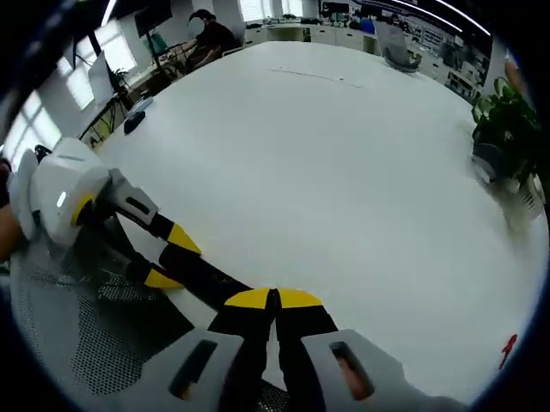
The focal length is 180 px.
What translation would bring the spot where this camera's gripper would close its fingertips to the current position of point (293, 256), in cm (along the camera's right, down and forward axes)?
(1.0, -0.4, 5.5)

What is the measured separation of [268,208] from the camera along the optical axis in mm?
215

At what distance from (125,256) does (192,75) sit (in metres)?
0.813

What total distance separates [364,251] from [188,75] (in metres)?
0.923

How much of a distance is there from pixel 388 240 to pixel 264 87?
0.429 m

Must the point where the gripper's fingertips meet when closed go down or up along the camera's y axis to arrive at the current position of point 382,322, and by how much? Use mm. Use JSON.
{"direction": "down", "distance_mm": 63}

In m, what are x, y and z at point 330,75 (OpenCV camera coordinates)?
(0.163, -0.377, 0.400)

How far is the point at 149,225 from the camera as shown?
14.6 centimetres

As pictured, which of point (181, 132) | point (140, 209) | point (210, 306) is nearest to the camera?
point (140, 209)

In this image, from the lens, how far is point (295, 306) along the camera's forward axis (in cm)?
7.9

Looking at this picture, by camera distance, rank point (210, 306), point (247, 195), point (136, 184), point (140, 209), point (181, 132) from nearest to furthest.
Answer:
point (140, 209) → point (210, 306) → point (247, 195) → point (136, 184) → point (181, 132)

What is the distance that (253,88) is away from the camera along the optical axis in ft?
1.270

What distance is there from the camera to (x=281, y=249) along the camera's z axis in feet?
0.618

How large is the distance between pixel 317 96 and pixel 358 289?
14.56 inches

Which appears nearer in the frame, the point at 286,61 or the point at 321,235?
the point at 321,235

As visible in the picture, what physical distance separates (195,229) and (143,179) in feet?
0.602

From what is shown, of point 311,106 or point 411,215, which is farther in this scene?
point 311,106

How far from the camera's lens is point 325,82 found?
37.2 cm

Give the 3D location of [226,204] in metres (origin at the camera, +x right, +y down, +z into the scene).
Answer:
(-0.060, -0.002, 0.225)

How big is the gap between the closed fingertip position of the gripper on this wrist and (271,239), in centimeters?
7.2

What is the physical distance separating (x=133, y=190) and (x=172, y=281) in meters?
0.101

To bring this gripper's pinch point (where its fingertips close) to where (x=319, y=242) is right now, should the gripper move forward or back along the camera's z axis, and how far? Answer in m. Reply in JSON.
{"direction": "forward", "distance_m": 0.059}

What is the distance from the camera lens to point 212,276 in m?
0.170

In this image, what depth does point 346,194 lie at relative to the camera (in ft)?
0.688

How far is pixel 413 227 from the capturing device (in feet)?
0.572

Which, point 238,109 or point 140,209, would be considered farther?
point 238,109

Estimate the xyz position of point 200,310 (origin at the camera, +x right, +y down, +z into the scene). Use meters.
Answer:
(-0.079, 0.113, 0.163)
